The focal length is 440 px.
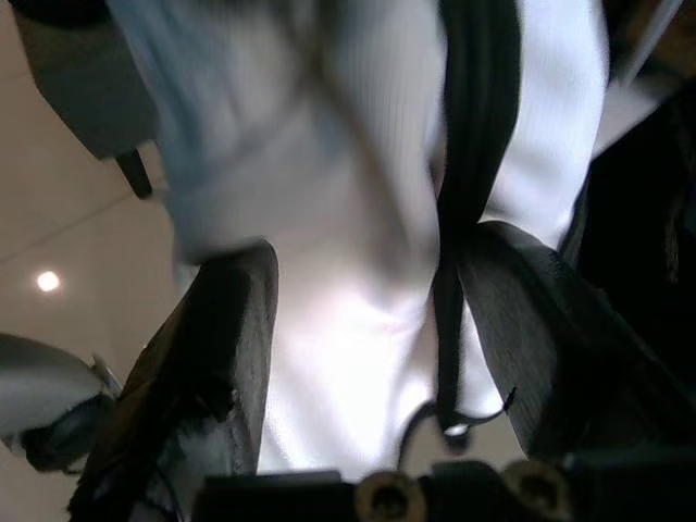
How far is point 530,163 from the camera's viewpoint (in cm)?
9.5

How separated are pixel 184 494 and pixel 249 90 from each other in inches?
2.72

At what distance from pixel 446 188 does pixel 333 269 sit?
0.105 feet

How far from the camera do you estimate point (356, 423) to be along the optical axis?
130 millimetres

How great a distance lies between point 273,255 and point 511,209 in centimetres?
5.3

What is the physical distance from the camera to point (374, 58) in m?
0.073

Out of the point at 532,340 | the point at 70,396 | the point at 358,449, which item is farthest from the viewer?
the point at 70,396

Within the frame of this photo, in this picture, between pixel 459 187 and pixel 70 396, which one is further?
pixel 70 396

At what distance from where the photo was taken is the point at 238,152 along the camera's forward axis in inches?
3.42

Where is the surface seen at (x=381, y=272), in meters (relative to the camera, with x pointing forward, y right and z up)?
(0.103, 0.008, -0.003)

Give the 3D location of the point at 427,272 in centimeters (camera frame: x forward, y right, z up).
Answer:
(10.0, 1.8, -0.3)

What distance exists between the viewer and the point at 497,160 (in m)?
0.090

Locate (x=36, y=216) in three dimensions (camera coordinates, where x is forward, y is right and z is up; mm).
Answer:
(871, -621, 81)

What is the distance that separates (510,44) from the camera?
0.261 ft

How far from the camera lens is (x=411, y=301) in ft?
0.353

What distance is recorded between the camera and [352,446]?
5.23 inches

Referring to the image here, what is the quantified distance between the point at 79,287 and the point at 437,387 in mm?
882

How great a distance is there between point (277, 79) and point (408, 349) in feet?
0.247

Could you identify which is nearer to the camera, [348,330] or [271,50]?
[271,50]

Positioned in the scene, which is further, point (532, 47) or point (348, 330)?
point (348, 330)

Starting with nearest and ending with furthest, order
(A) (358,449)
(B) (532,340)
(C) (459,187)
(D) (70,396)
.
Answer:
(B) (532,340) < (C) (459,187) < (A) (358,449) < (D) (70,396)

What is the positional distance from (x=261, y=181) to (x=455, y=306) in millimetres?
54

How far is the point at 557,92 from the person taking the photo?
0.298ft
